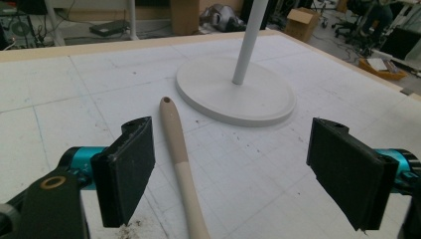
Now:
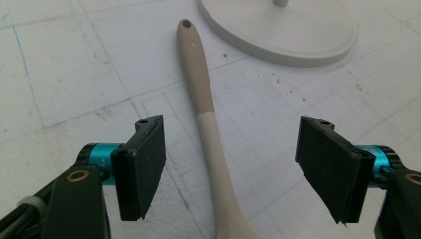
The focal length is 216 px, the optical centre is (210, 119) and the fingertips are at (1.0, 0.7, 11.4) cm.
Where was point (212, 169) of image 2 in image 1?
[187, 206]
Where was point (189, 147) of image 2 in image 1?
[169, 190]
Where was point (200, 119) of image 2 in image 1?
[177, 167]
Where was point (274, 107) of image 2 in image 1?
[235, 157]
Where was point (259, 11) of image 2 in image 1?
[222, 88]
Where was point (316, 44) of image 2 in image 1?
[265, 110]
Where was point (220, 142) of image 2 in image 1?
[193, 185]
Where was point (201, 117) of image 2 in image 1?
[178, 166]
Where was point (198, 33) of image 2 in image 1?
[175, 106]
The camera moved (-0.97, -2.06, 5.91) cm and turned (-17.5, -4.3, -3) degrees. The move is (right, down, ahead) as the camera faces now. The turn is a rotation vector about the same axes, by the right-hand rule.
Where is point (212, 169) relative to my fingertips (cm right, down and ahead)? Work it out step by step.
Match in image 1: (187, 206)
Lens distortion: small
With the camera's turn undone = (187, 206) rotated by (17.5, 4.3, 3) degrees = (202, 135)
Disparity in y = 135 - 169 = -34 px
Pixels from centre = 135 - 119 = 16 px
Depth = (focal length × move down - pixels from centre × move ahead) / disparity = (216 × (-2.06) - 16 × 5.91) / (-34) = (-444.96 - 94.56) / (-34) = -539.52 / (-34) = 15.9 cm
Right of the camera = (x - centre x) × depth / focal length = (212 - 210) × 15.9 / 216 = 0.1 cm
Down from the camera = (y - centre y) × depth / focal length = (169 - 119) × 15.9 / 216 = 3.7 cm
From the fingertips = (right, down, depth) - fingertips = (0.1, 3.7, 15.9) - (1.0, 0.7, 11.4) = (-0.9, 3.0, 4.5) cm
Between the fingers? no
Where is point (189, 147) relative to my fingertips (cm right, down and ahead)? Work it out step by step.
Match in image 1: (169, 190)
Lens distortion: small
With the camera's turn undone = (169, 190) rotated by (17.5, 4.3, 3) degrees = (186, 120)
Disparity in y = 120 - 147 = -27 px
Pixels from centre = 120 - 119 = 1 px
Depth = (focal length × move down - pixels from centre × move ahead) / disparity = (216 × (-2.06) - 1 × 5.91) / (-27) = (-444.96 - 5.91) / (-27) = -450.87 / (-27) = 16.7 cm
Right of the camera = (x - centre x) × depth / focal length = (189 - 210) × 16.7 / 216 = -1.6 cm
Down from the camera = (y - centre y) × depth / focal length = (147 - 119) × 16.7 / 216 = 2.2 cm
From the fingertips = (right, down, depth) - fingertips = (-1.6, 2.2, 16.7) - (1.0, 0.7, 11.4) = (-2.6, 1.5, 5.3) cm
Between the fingers? no
